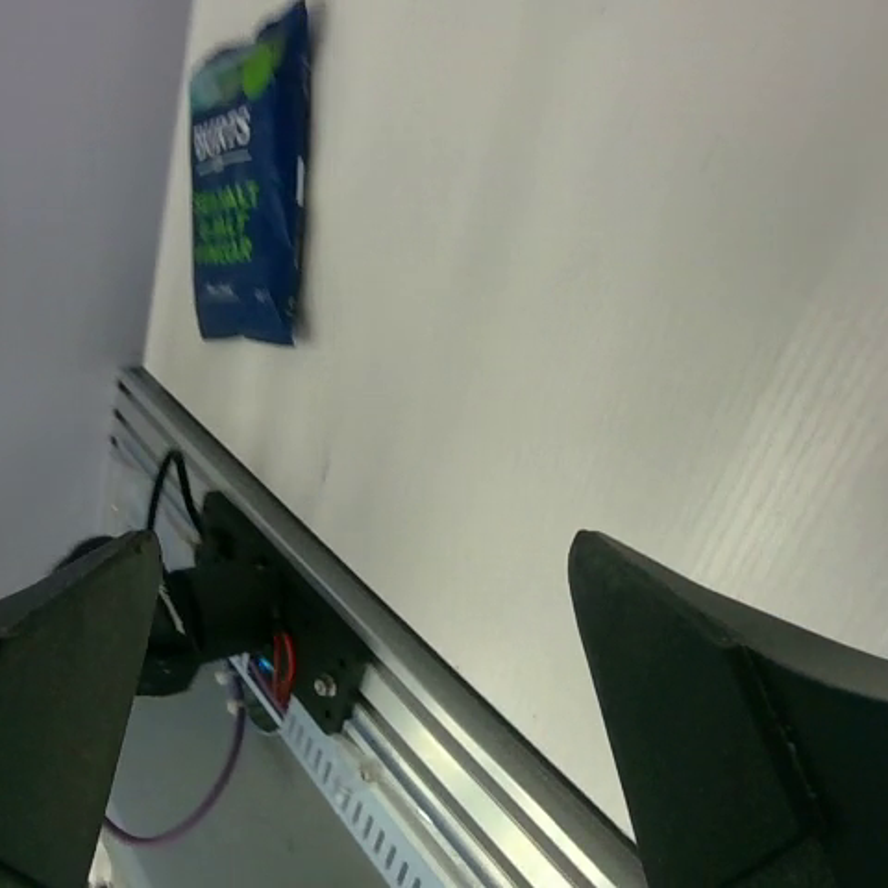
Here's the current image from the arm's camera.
left or right from the gripper to the bag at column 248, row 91:
left
axial distance tip to the bag:
36.0 cm
